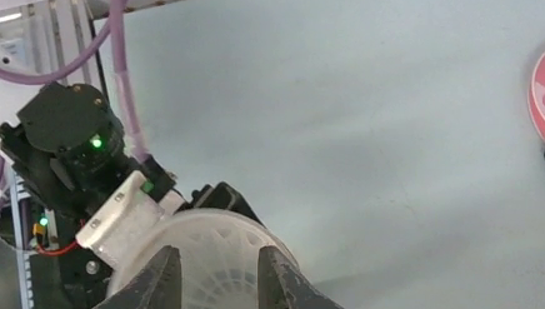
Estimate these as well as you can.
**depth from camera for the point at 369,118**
About 26.9 in

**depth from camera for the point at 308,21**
About 29.4 in

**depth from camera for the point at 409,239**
About 24.2 in

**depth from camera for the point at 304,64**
About 28.1 in

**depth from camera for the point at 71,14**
About 28.9 in

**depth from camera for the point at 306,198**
About 24.8 in

